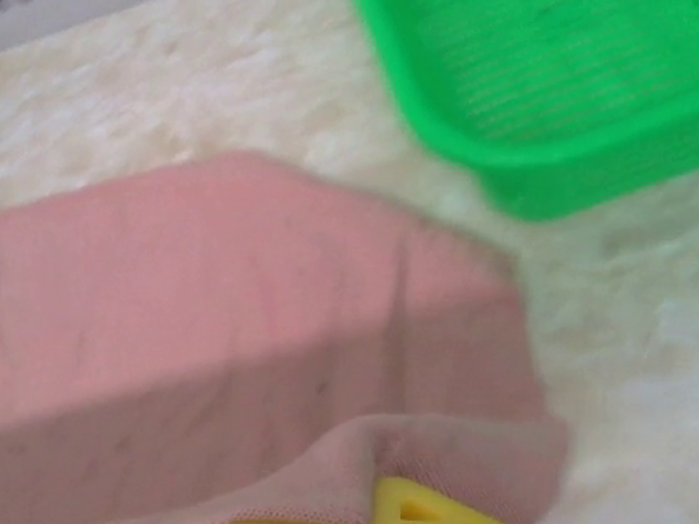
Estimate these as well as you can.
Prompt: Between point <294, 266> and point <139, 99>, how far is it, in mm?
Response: 226 mm

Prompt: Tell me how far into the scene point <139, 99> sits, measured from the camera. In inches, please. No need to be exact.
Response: 20 in

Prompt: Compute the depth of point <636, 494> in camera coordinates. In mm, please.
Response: 273 mm

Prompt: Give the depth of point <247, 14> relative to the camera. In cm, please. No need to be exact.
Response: 54 cm

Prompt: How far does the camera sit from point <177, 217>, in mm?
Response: 434 mm

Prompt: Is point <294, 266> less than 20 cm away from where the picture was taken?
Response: no

